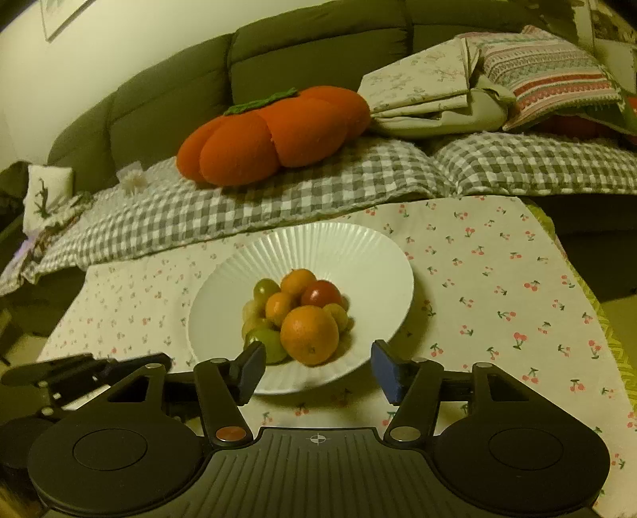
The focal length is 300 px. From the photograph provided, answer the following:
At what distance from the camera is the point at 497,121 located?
0.417 m

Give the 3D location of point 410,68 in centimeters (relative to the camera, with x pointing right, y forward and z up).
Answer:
(20.0, 51.8, 45.8)

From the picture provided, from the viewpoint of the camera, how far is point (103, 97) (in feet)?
3.079

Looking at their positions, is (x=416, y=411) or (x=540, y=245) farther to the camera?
(x=540, y=245)

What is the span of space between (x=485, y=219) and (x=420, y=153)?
208mm

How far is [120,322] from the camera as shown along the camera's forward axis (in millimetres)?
356

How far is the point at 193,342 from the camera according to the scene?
0.783 ft

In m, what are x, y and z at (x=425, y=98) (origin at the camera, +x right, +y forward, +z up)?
(0.197, 0.455, 0.329)

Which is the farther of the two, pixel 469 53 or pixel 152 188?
pixel 152 188

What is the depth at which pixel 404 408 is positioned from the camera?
0.221 feet

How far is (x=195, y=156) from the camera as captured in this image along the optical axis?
0.431m

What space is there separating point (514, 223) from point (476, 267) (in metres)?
0.093

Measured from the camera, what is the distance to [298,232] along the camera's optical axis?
341 mm

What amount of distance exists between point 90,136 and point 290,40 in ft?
3.048

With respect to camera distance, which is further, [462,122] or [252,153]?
[462,122]

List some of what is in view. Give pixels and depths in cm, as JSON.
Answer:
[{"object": "tablecloth", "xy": [498, 287], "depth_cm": 25.0}, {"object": "orange", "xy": [309, 335], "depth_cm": 19.9}, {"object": "plate", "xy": [358, 259], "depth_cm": 29.8}]

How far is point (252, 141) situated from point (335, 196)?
0.146 m

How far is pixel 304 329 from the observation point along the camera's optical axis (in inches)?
7.91
